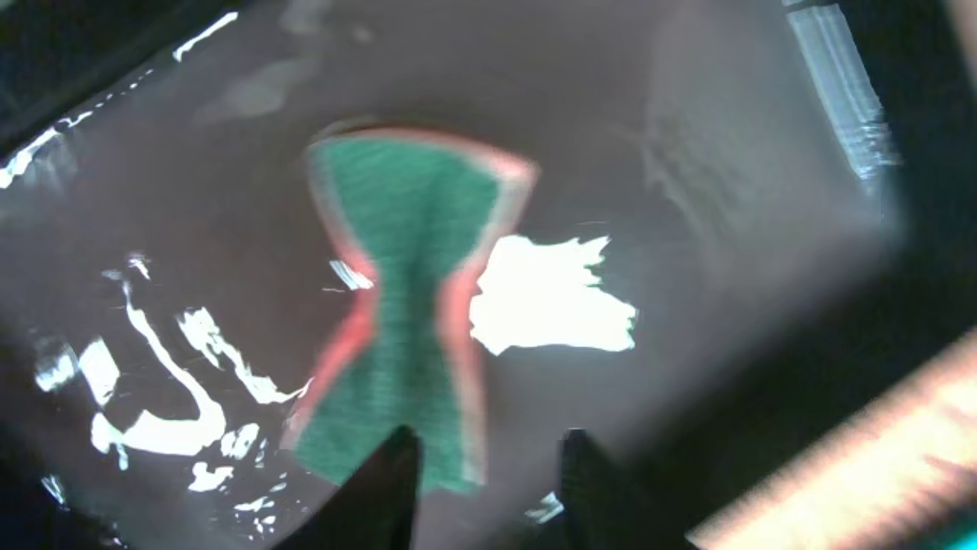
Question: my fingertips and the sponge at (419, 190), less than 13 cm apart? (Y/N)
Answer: Y

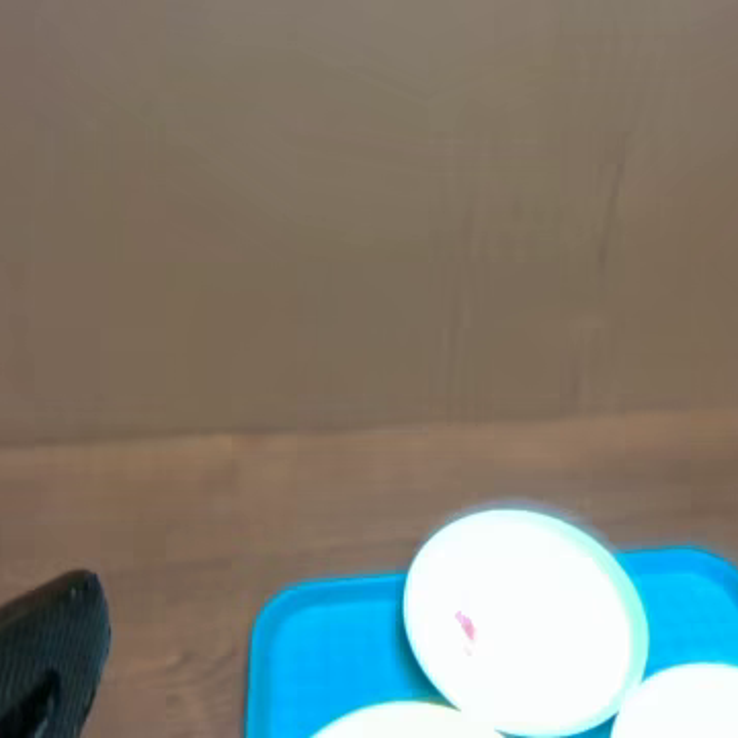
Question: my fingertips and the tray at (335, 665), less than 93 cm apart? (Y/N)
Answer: Y

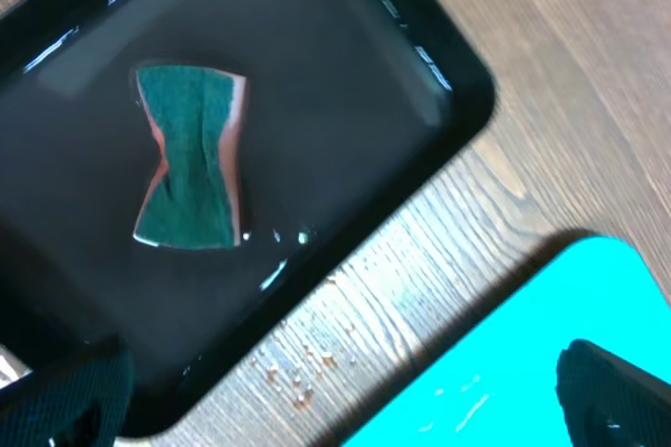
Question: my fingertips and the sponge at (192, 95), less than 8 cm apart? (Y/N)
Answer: N

